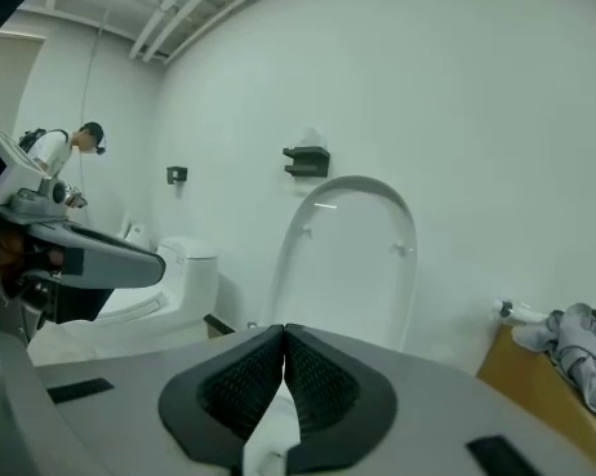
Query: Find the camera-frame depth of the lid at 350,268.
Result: 20.3 inches
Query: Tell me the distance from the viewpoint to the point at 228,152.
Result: 42.2 inches
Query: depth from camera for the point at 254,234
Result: 39.3 inches
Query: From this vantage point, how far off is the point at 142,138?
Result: 64.7 inches
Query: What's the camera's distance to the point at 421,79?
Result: 20.4 inches
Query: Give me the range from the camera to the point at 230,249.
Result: 43.5 inches
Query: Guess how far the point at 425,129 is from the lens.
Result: 21.6 inches
